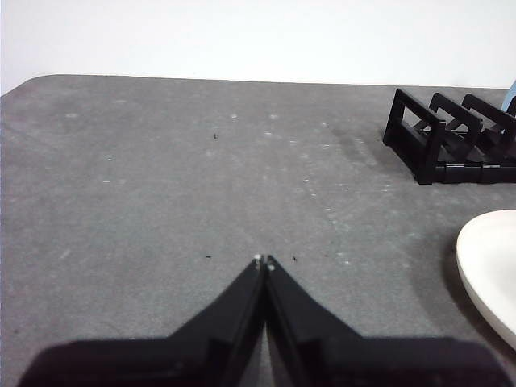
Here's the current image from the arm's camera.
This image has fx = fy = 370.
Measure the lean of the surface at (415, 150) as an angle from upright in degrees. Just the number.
2

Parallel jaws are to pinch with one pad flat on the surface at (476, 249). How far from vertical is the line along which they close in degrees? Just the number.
38

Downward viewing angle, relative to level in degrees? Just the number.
33

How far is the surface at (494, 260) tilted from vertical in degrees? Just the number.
72

